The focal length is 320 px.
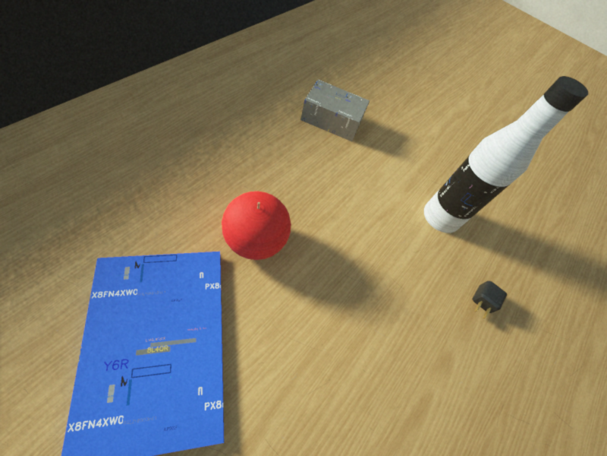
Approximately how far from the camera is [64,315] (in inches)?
13.43

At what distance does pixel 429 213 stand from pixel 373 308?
178 mm

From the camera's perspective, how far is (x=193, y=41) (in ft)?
2.63

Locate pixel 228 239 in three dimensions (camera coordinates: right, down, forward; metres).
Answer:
(-0.085, 0.013, 0.366)

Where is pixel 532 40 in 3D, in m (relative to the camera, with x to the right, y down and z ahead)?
(0.616, -0.504, 0.864)

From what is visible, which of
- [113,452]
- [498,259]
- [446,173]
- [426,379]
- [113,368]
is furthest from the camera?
[446,173]

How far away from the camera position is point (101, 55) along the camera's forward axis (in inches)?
25.77

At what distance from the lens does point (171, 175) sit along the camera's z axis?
1.486 feet

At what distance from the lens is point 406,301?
417 millimetres

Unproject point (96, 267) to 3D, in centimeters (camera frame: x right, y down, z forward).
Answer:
(-23.4, 4.4, 36.2)

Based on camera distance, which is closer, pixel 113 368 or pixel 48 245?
pixel 113 368

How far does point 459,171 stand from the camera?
1.371 ft

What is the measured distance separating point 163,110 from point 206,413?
43.7cm

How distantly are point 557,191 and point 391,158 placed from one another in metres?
0.31

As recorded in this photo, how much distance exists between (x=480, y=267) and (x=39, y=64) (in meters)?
0.83

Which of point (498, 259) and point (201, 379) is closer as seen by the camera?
point (201, 379)

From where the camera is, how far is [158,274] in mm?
370

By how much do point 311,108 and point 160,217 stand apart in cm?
29.1

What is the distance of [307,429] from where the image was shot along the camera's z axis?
32.7 centimetres

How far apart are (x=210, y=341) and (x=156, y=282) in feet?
0.30

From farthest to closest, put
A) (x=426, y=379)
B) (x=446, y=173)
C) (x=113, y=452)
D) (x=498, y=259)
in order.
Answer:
(x=446, y=173) > (x=498, y=259) > (x=426, y=379) > (x=113, y=452)

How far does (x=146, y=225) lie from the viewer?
408 mm

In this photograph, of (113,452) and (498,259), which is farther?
(498,259)
